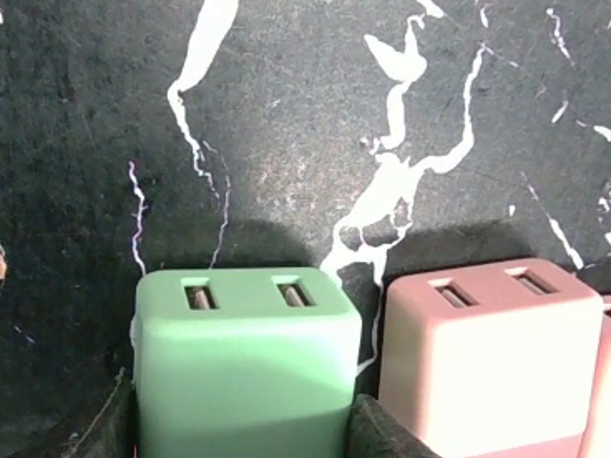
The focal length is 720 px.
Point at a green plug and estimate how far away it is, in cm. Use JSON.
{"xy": [239, 365], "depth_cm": 13.0}
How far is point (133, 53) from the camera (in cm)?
12.5
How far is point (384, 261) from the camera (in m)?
0.156
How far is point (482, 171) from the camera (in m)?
0.151
